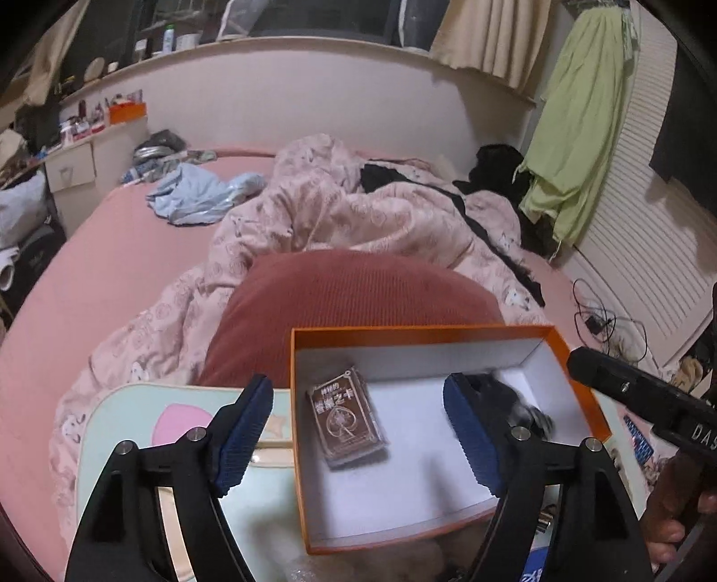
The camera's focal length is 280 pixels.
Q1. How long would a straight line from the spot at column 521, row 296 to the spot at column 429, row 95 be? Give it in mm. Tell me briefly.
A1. roughly 954 millimetres

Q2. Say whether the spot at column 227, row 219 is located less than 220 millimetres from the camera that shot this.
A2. no

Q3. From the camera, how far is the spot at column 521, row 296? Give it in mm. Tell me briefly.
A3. Approximately 469 millimetres.

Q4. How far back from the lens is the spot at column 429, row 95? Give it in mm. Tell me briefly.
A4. 882 millimetres from the camera.

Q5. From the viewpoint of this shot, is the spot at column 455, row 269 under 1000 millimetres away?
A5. yes

